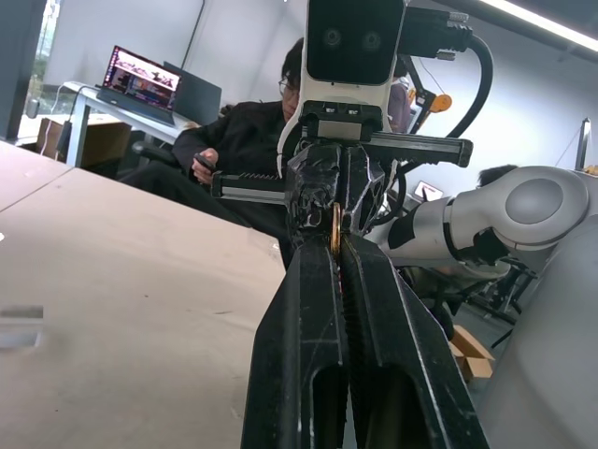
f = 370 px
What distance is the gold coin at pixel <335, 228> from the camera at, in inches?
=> 3.9
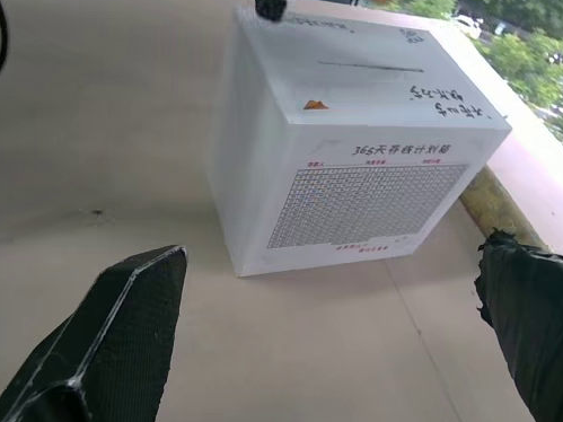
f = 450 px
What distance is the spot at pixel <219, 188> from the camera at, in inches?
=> 13.7
